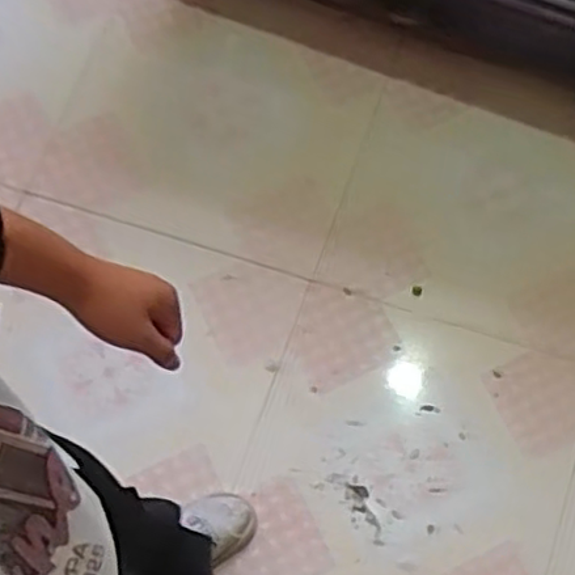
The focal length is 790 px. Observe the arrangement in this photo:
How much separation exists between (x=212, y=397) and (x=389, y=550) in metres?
0.437

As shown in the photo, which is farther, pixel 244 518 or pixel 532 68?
pixel 532 68

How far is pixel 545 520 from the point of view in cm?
136.9

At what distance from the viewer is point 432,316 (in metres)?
1.536

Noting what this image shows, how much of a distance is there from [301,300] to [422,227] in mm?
290

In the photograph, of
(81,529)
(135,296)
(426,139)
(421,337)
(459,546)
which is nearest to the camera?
(81,529)

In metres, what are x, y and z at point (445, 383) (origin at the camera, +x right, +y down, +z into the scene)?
(0.302, 0.181, 1.480)

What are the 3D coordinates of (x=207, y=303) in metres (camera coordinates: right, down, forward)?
(-0.148, 0.036, 1.591)

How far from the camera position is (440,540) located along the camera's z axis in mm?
1367

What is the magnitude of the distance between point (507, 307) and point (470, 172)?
301mm

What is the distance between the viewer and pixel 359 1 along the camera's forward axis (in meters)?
1.703

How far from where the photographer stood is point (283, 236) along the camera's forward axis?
5.300 ft

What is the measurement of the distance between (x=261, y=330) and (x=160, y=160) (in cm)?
41.7

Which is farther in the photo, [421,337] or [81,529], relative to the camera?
[421,337]

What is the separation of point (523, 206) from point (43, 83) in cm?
99.8

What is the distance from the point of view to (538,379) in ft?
4.797

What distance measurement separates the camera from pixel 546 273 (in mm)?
1562

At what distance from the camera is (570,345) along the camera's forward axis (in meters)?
1.485

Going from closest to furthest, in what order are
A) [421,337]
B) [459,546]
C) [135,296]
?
[135,296]
[459,546]
[421,337]

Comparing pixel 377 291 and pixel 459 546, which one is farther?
pixel 377 291

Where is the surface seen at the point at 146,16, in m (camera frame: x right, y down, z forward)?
(-0.279, -0.550, 1.849)

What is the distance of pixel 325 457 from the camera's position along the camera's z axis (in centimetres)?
144.7

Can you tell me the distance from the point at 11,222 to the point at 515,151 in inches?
50.00
